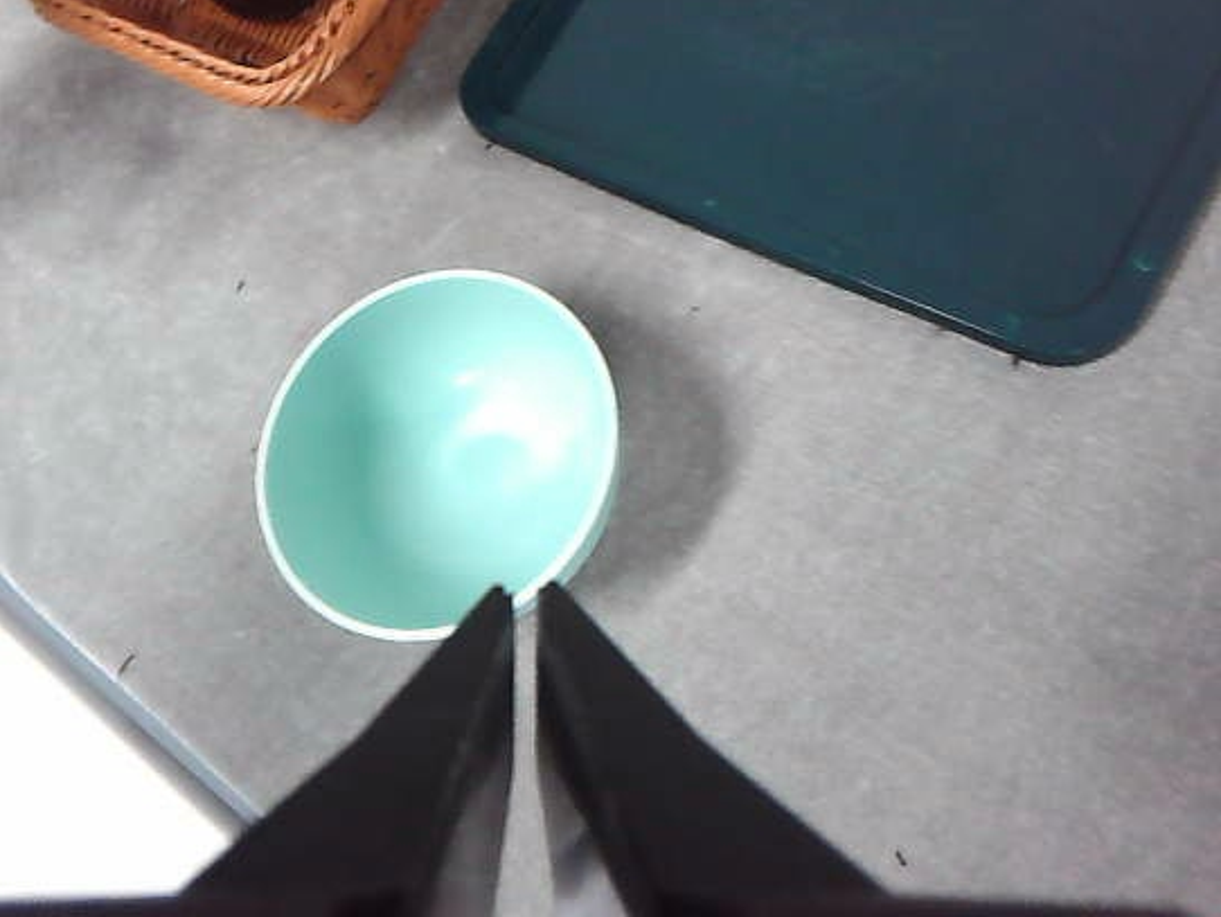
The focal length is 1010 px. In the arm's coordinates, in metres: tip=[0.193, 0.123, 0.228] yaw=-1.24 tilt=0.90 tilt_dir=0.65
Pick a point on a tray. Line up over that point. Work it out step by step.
Tray: pixel (931, 93)
Going straight down, the gripper lands at: (779, 781)
Error right in the picture: about 0.078 m
Error up in the picture: about 0.223 m
Picture right, in the arm's axes = (cos(yaw), sin(yaw)) = (cos(-1.24), sin(-1.24)) = (0.325, -0.946)
Picture up, in the arm's axes = (-sin(yaw), cos(yaw)) = (0.946, 0.325)
Move = error right * picture right + error up * picture up = 0.078 * (0.325, -0.946) + 0.223 * (0.946, 0.325) = (0.236, -0.001) m
New position = tip + move = (0.193, 0.123) + (0.236, -0.001) = (0.429, 0.122) m
Length of the move = sqrt(0.236^2 + (-0.001)^2) = 0.236 m
Already lined up (within 0.02 m)? 0.236 >= 0.02, so no
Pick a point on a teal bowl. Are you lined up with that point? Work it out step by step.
Teal bowl: pixel (440, 444)
Going straight down, the gripper lands at: (779, 781)
Error right in the picture: about -0.107 m
Error up in the picture: about 0.116 m
Picture right, in the arm's axes = (cos(yaw), sin(yaw)) = (cos(-1.24), sin(-1.24)) = (0.325, -0.946)
Picture up, in the arm's axes = (-sin(yaw), cos(yaw)) = (0.946, 0.325)
Move = error right * picture right + error up * picture up = -0.107 * (0.325, -0.946) + 0.116 * (0.946, 0.325) = (0.075, 0.139) m
New position = tip + move = (0.193, 0.123) + (0.075, 0.139) = (0.268, 0.262) m
Length of the move = sqrt(0.075^2 + 0.139^2) = 0.158 m
Lined up (within 0.02 m)? 0.158 >= 0.02, so no
